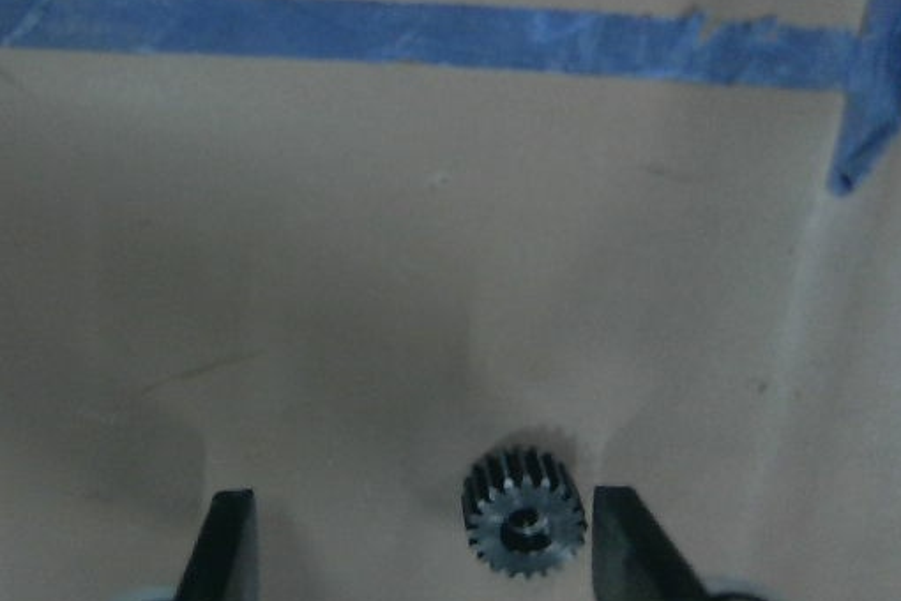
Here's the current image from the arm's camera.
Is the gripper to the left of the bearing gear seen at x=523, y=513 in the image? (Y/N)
Y
